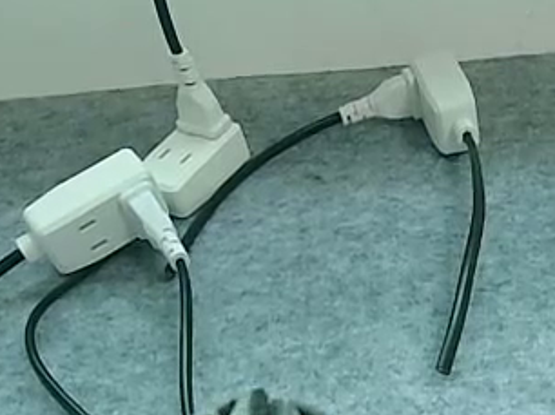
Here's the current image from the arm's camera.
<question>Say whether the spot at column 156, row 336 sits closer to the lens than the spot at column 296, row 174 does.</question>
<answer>Yes</answer>
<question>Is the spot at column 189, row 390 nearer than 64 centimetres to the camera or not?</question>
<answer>Yes</answer>
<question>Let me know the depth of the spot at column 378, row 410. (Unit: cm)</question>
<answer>25.0 centimetres</answer>
